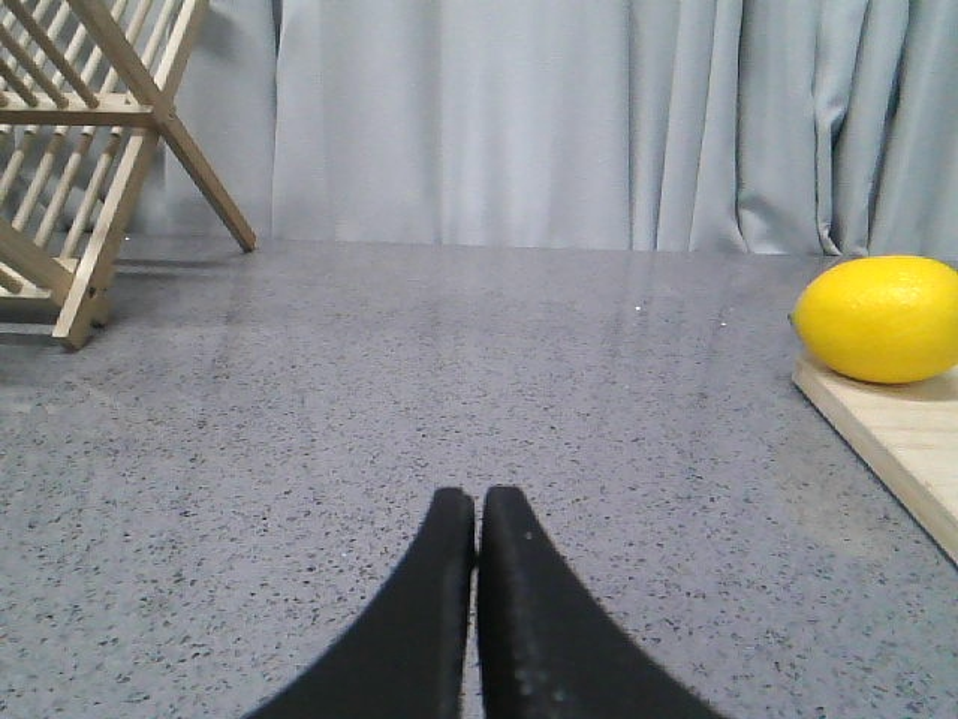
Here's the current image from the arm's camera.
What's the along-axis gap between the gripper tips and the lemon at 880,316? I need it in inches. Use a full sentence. The approach-axis offset between the TCP and the lemon at 880,316 is 9.6 inches.
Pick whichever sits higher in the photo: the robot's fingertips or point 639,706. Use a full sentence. In the photo, the robot's fingertips appear higher than point 639,706.
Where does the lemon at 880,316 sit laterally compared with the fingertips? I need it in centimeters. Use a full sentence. To be in line with the lemon at 880,316, the fingertips should slide 20.0 centimeters to the right.
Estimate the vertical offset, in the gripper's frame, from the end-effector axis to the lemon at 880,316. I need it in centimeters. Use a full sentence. The gripper's vertical error to the lemon at 880,316, expressed in its own frame, is 5.0 centimeters down.
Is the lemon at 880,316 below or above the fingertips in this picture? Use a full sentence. In the picture, the lemon at 880,316 is above the fingertips.
